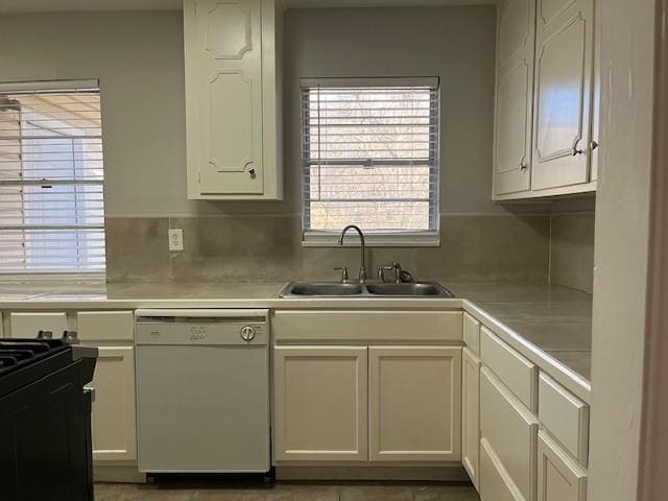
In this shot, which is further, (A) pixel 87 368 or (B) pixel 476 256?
(B) pixel 476 256

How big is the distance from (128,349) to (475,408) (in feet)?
4.89

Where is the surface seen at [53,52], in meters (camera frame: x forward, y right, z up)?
(2.67, -1.54, 1.08)

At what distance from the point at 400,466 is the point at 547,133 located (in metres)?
1.56

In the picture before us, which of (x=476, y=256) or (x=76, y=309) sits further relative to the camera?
(x=476, y=256)

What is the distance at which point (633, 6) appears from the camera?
0.45 metres

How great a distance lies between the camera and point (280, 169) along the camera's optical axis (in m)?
2.51

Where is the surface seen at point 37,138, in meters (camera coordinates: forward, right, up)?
(2.76, -1.69, 0.64)

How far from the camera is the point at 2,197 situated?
9.23 feet

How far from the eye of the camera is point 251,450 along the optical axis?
7.03ft

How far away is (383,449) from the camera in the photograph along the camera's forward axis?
2.17 metres

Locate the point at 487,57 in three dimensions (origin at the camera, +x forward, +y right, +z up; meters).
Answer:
(2.60, 0.82, 1.03)

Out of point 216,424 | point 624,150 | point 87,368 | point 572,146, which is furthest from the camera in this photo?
point 216,424

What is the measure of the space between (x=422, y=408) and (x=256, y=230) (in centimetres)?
128

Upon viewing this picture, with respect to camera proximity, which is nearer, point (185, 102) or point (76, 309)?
point (76, 309)

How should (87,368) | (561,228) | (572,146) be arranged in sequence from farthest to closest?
1. (561,228)
2. (572,146)
3. (87,368)

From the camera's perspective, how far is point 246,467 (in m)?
2.15

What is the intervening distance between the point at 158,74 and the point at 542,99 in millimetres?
1965

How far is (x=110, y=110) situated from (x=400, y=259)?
5.89ft

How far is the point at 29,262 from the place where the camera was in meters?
2.83

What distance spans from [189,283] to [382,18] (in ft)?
5.82

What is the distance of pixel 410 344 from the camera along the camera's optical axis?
214 cm

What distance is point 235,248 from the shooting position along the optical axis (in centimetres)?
271
